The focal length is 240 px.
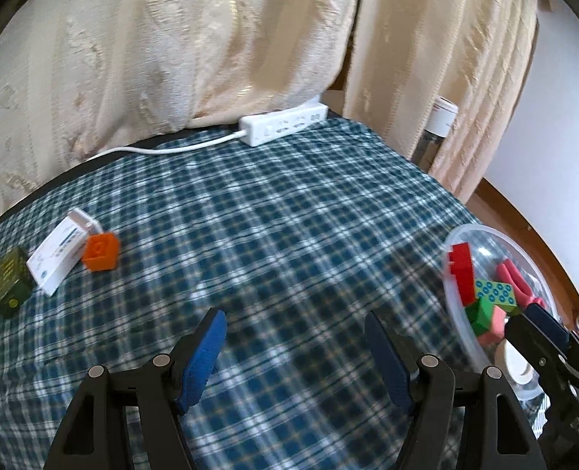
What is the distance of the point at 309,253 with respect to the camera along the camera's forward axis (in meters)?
0.229

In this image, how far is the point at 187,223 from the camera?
24.0 centimetres

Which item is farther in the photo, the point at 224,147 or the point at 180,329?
the point at 224,147

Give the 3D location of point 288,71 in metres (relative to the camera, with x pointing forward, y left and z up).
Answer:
(0.302, 0.002, 0.243)

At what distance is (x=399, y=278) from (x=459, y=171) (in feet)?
3.795

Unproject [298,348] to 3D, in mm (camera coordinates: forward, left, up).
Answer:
(168, -7, -84)

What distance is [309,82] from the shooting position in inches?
12.54

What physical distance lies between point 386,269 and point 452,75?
79.8 cm

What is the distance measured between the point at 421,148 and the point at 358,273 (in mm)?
546

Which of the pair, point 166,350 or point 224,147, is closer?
point 166,350

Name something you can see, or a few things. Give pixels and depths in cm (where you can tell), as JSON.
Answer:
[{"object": "white box", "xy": [59, 256]}, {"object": "orange cube", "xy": [101, 252], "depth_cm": 17.9}, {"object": "white power strip", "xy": [283, 124], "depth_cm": 37.6}, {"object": "dark green box", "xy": [10, 282]}]

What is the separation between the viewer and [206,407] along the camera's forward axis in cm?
12.9

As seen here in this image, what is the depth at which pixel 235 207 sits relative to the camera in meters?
0.263

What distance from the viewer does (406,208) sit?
0.959 feet

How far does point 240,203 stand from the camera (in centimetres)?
26.9

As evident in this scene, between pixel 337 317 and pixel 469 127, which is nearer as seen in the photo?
pixel 337 317

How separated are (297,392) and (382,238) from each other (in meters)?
0.179

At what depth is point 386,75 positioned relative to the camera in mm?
436
